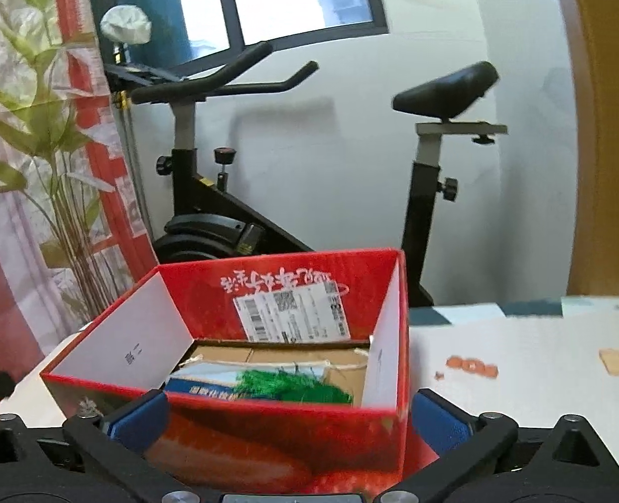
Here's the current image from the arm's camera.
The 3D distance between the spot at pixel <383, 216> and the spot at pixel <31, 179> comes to 92.6 centimetres.
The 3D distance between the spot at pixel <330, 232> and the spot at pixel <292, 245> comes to 28.1 centimetres.
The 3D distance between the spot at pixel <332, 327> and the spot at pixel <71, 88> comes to 69.4 centimetres.
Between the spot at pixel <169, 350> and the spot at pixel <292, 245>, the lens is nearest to the spot at pixel <169, 350>.
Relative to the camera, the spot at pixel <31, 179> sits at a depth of 51.8 centimetres.
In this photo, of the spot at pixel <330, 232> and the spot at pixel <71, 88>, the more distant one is the spot at pixel <330, 232>.
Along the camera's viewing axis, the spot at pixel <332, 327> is 42.0 centimetres out.
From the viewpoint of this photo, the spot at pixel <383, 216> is 110.9 centimetres away.
